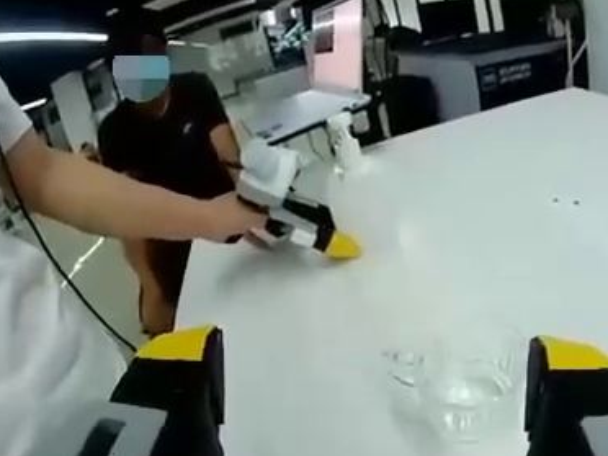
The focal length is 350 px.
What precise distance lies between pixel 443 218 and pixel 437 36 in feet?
9.78

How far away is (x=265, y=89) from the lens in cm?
401.2

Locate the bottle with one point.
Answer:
[345,146]

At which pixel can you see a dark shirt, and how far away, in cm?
(178, 147), 98.2 cm

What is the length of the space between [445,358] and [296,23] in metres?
4.80

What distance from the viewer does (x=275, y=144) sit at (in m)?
0.68

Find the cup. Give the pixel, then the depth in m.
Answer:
[455, 386], 0.265 m

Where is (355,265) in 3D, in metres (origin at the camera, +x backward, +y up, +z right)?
(-0.464, -0.051, 0.068)

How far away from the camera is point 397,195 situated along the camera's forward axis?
0.59 m

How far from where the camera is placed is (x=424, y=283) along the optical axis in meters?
0.39

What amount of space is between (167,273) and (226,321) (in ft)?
1.68

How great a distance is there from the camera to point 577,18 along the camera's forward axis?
6.193 ft

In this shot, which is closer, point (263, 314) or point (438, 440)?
point (438, 440)

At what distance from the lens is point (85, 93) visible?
15.592 ft

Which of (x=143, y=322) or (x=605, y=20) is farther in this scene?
(x=605, y=20)

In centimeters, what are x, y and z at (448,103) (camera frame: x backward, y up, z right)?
(-239.1, 95.5, 111.1)

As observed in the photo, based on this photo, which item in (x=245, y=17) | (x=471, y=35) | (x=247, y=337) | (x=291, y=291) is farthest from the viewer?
(x=245, y=17)

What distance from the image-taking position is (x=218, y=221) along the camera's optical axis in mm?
437

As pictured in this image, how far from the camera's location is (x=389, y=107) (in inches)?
114.18

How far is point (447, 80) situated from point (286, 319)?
2.49 meters
